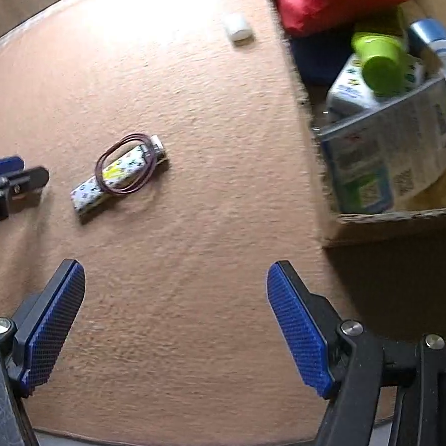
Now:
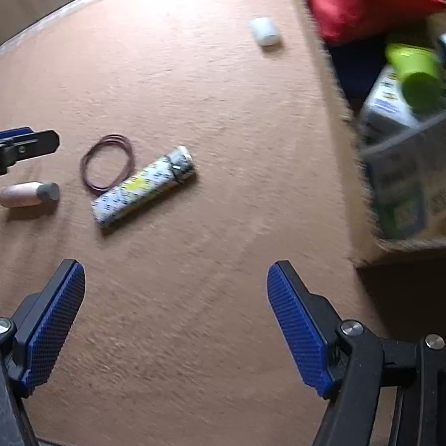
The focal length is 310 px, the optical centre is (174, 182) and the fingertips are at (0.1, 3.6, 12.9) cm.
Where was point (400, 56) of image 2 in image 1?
[362, 43]
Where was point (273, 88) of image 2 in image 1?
[243, 80]
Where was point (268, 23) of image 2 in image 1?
[240, 18]
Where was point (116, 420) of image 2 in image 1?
[96, 403]
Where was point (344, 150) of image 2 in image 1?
[306, 134]
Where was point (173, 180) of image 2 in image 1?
[146, 168]
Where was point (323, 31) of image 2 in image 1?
[287, 23]
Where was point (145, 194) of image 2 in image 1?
[120, 182]
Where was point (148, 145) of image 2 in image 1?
[123, 137]
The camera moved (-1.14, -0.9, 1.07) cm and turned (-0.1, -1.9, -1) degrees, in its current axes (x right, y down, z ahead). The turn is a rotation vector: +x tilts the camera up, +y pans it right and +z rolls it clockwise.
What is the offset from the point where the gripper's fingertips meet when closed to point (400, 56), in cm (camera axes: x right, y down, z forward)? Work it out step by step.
Same point in image 1: (362, 43)
Lens distortion: too large to triangulate
Depth ≈ 13.6 cm
Right of the camera ≈ 13.3 cm
Down from the camera ≈ -7.5 cm
From the fingertips = (right, down, depth) - fingertips = (13.3, -7.5, 13.6) - (0.1, 3.6, 12.9) = (13.2, -11.1, 0.7) cm
Between the fingers? no
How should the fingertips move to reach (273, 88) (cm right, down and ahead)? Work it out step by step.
Same point in image 1: (243, 80)
Lens distortion: too large to triangulate
Depth ≈ 22.1 cm
Right of the camera ≈ 7.5 cm
Down from the camera ≈ -7.2 cm
From the fingertips = (right, down, depth) - fingertips = (7.5, -7.2, 22.1) - (0.1, 3.6, 12.9) = (7.4, -10.8, 9.2) cm
Between the fingers? no
